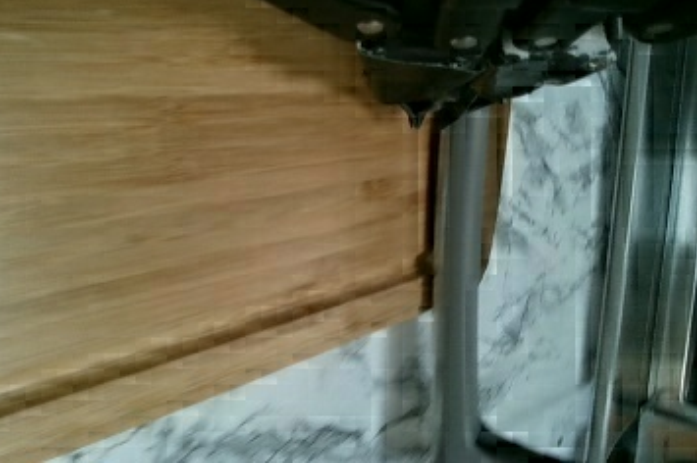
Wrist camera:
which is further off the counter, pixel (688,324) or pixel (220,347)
Pixel (688,324).
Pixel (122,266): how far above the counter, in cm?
1.9 centimetres.
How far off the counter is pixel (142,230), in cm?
1.9 centimetres.
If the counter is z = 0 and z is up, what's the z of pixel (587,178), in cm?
0.0 centimetres.
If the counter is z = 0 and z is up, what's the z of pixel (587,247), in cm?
0.0 centimetres.
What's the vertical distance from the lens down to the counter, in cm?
16.3 centimetres.
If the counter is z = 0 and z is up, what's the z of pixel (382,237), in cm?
1.9 centimetres.
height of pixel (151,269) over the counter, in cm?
1.9 centimetres.
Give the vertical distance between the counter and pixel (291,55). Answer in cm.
1.9 centimetres.
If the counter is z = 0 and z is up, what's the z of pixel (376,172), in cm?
1.9 centimetres.
